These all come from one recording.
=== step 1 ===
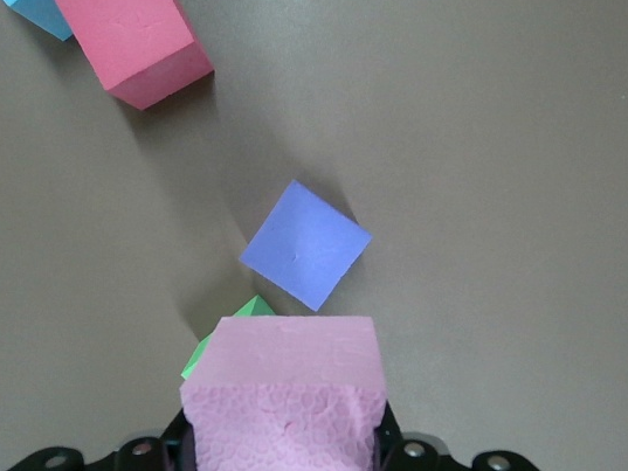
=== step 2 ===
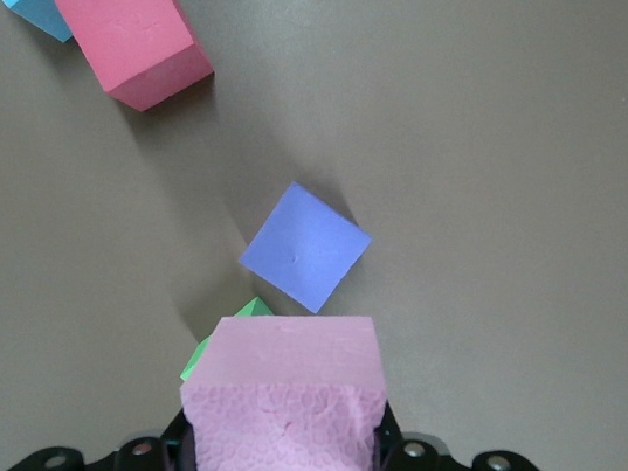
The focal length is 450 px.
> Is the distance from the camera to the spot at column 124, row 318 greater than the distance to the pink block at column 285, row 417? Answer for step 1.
yes
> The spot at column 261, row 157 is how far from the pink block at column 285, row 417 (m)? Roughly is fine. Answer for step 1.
Going straight from the pink block at column 285, row 417 to the spot at column 261, row 157 covers 0.24 meters.
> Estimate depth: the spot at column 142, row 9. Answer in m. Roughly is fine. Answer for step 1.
The photo places the spot at column 142, row 9 at a depth of 0.26 meters.
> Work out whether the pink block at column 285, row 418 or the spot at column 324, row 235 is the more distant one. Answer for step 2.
Depth comparison of the pink block at column 285, row 418 and the spot at column 324, row 235: the farther is the spot at column 324, row 235.
